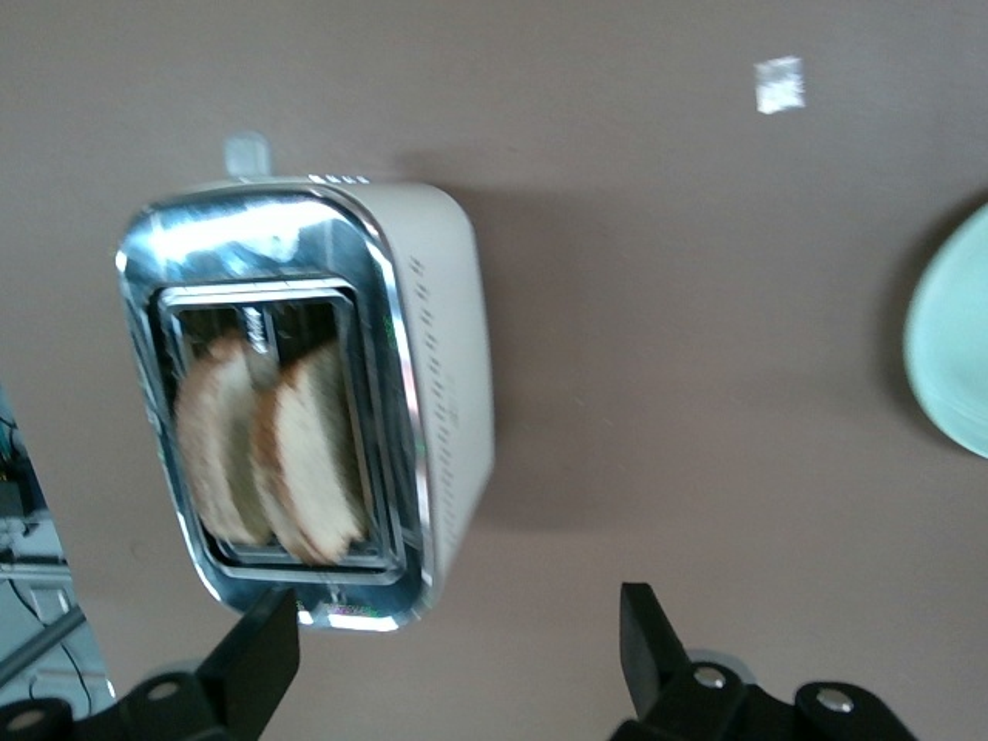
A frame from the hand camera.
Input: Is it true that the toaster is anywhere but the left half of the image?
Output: no
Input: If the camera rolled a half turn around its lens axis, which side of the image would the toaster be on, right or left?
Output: right
